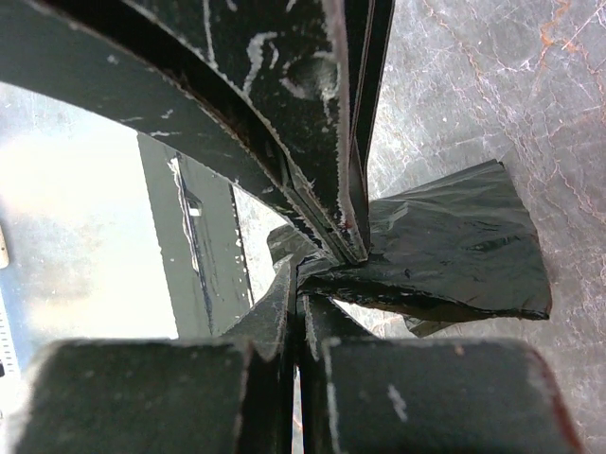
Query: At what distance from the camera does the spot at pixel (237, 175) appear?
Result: 3.1 in
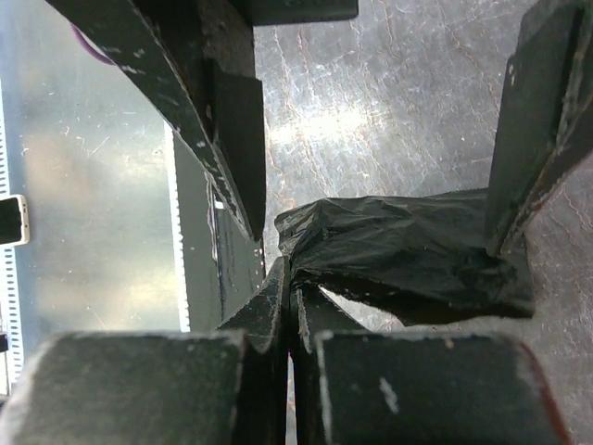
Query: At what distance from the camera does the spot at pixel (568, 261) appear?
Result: 12.2 in
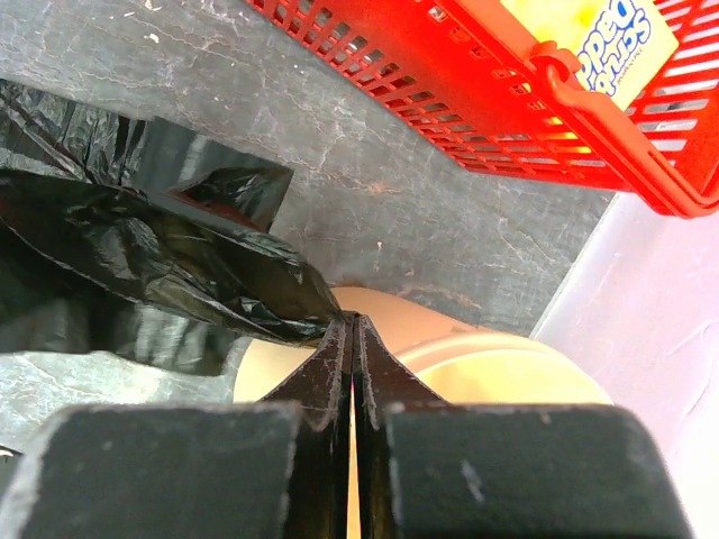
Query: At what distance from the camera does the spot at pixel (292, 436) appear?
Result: 1.4 in
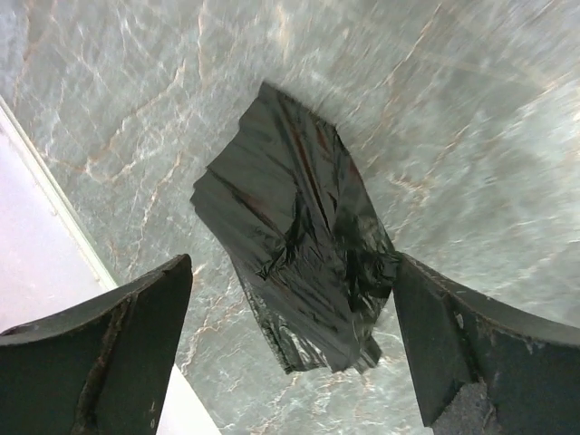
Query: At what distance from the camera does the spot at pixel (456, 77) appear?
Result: 6.3 in
